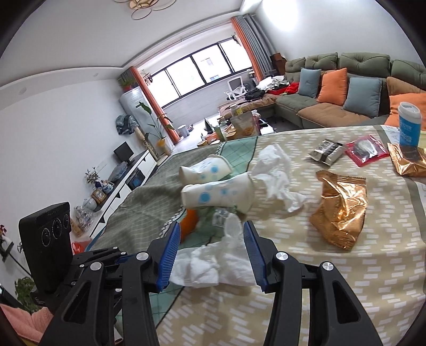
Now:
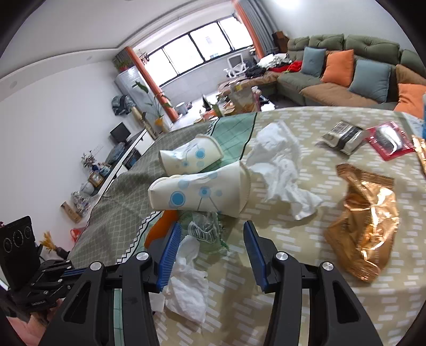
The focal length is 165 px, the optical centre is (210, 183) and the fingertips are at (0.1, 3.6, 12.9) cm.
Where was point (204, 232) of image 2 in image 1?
[224, 220]
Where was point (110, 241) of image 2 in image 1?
[132, 242]
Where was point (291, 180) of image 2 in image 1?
[284, 185]
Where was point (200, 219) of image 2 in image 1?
[221, 211]
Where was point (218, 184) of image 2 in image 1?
[234, 186]
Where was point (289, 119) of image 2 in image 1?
[283, 141]
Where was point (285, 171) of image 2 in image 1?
[279, 179]
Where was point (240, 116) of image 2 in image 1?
[243, 140]
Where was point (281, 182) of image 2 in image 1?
[277, 186]
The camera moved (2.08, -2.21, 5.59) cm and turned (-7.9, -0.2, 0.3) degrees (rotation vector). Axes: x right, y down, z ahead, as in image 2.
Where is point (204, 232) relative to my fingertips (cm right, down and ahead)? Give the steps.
In image 1: (224, 220)
Lens distortion: small
Without the rotation = (224, 220) rotated by (7.9, 0.2, -0.3) degrees = (224, 197)
Disparity in y = 197 - 232 = -35 px
Pixels from centre = 197 - 183 = 14 px
Depth = (focal length * move down - pixels from centre * move ahead) / disparity = (165 * (-2.21) - 14 * 5.59) / (-35) = (-364.65 - 78.26) / (-35) = -442.91 / (-35) = 12.7 cm
Right of the camera = (x - centre x) * depth / focal length = (204 - 210) * 12.7 / 165 = -0.5 cm
Down from the camera = (y - centre y) * depth / focal length = (232 - 183) * 12.7 / 165 = 3.8 cm
Offset = (right, down, depth) - fingertips = (-0.5, 3.8, 12.7) - (0.1, 3.6, 12.9) = (-0.6, 0.2, -0.2) cm
Is that point where the fingertips would close? yes
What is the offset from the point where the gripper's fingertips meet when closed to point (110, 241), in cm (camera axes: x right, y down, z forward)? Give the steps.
In image 1: (132, 242)
Lens distortion: too large to triangulate
Estimated depth ~ 20.7 cm
Right of the camera ~ -15.4 cm
Down from the camera ~ 8.9 cm
Offset = (right, down, depth) - fingertips = (-15.4, 8.9, 20.7) - (0.1, 3.6, 12.9) = (-15.5, 5.3, 7.8) cm
Is that point where the fingertips would close? no
